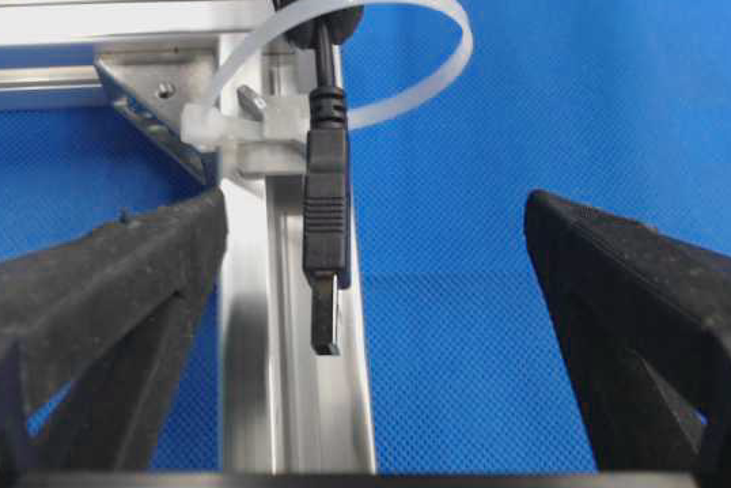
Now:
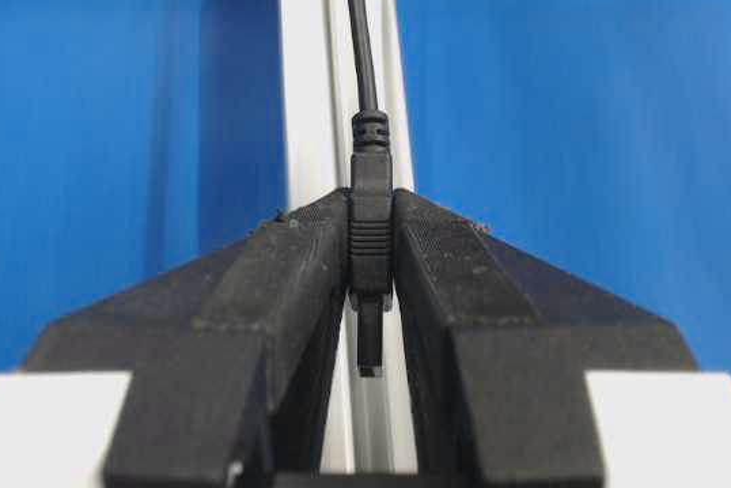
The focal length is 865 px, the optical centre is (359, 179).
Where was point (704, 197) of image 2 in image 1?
out of view
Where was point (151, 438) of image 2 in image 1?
on the gripper
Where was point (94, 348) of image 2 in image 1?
on the gripper
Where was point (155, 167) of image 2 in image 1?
out of view
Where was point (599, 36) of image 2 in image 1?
hidden
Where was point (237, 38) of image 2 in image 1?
hidden
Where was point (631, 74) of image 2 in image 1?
hidden
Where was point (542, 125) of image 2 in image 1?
[568, 461]
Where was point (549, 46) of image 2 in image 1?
hidden
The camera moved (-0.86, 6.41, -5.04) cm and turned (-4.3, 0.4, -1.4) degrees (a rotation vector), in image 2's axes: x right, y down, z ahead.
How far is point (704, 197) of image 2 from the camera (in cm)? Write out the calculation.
In image 1: out of view, so can't triangulate
Depth ≈ 23.9 cm
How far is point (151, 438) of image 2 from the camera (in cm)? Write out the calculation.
In image 1: it moves with the camera, so can't triangulate
Depth ≈ 6.3 cm
